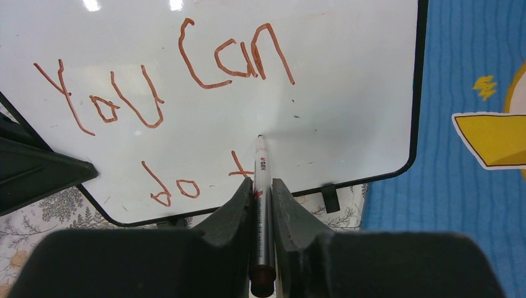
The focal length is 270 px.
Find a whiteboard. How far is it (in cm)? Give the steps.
Location: (165, 112)
Edge pixels: (18, 112), (411, 112)
Size in pixels = 411 - 18 = 393 px
Actual size ≈ 29.8 cm
Depth = focal length * actual size / size in pixels = 270 * 29.8 / 393 = 20.5 cm
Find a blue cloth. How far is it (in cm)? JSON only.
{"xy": [450, 195], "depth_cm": 24.2}
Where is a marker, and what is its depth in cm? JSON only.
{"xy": [262, 265], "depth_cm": 9.0}
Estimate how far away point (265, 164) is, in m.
0.171
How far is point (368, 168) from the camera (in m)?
0.229
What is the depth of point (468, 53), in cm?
28.6
